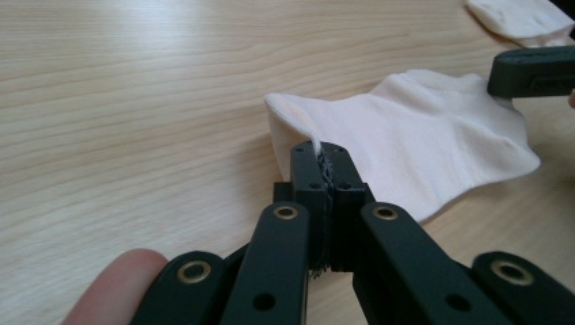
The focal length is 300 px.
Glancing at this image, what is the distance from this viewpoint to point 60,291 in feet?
0.309

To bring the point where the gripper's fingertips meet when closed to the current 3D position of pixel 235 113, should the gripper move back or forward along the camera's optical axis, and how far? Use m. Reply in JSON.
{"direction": "forward", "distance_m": 0.041}

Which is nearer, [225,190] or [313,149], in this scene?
[313,149]

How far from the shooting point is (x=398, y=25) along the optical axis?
0.867ft

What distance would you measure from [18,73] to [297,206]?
0.139 meters

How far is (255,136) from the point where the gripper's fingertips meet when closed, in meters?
0.050

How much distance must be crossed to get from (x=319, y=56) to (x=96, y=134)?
5.63 inches

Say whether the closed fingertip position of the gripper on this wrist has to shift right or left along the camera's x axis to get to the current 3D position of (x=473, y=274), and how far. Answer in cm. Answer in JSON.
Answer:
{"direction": "right", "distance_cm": 2.6}

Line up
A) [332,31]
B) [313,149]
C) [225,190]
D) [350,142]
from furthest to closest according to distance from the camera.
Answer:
1. [332,31]
2. [350,142]
3. [225,190]
4. [313,149]

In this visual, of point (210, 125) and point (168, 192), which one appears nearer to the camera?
point (168, 192)

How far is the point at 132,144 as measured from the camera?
0.417 feet

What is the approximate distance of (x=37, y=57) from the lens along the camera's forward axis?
133 millimetres

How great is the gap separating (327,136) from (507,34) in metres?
0.300

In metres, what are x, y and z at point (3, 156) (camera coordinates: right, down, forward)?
(-0.106, -0.002, 0.109)

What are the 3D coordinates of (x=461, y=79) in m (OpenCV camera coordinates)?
(0.121, -0.058, 0.203)

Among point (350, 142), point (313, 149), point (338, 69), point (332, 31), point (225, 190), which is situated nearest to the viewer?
point (313, 149)

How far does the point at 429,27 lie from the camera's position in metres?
0.284

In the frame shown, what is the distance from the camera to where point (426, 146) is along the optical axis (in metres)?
0.175

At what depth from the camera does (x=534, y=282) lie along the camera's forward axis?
5.3 centimetres

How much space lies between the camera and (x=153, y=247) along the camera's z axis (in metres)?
0.109

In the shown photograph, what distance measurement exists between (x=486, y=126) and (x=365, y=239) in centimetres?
16.4

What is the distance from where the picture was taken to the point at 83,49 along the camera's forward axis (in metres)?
0.144

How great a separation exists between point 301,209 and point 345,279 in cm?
7.0

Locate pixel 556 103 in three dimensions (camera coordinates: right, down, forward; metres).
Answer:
(0.265, -0.058, 0.288)

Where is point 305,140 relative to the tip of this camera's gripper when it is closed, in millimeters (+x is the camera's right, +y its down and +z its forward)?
(-3, -16, 1)

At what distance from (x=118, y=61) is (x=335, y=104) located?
0.385 feet

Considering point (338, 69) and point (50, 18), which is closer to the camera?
point (50, 18)
